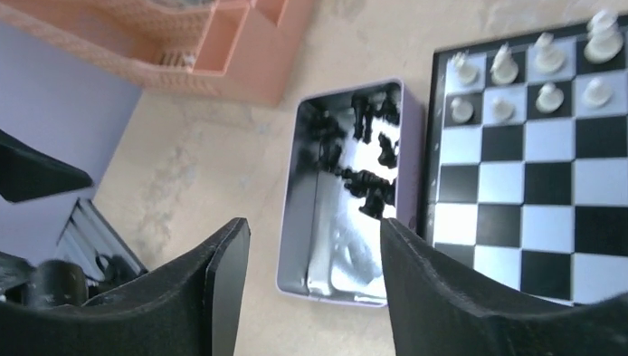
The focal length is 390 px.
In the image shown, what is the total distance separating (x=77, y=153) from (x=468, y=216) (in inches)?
25.84

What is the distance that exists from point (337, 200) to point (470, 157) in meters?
0.14

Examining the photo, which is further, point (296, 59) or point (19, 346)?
point (296, 59)

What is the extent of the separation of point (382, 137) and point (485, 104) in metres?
0.10

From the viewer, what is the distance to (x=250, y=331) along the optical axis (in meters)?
0.42

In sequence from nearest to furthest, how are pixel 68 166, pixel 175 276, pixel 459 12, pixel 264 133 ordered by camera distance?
1. pixel 175 276
2. pixel 68 166
3. pixel 459 12
4. pixel 264 133

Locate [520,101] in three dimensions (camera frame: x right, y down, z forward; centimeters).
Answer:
(16.0, -5.9, 30.1)

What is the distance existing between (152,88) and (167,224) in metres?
0.24

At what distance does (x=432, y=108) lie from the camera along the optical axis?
13.59 inches

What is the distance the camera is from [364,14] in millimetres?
441

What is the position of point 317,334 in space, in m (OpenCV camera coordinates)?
(0.003, 0.149, 0.371)

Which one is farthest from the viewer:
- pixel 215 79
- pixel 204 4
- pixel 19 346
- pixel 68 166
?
pixel 204 4

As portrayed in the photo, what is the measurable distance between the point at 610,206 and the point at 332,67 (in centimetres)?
29.8

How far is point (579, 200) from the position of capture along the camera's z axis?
262 millimetres

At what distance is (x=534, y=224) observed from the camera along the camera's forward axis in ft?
0.90

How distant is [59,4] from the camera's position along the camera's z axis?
0.55 metres

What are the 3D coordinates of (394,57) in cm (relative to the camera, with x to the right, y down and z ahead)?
(8.3, -12.3, 40.2)

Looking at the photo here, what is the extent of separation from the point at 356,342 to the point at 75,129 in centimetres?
59.2

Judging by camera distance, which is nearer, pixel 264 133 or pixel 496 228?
pixel 496 228

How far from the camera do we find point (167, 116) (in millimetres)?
625

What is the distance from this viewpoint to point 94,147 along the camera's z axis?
69.7 cm

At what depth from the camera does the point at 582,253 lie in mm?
254

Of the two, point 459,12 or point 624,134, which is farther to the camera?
point 459,12
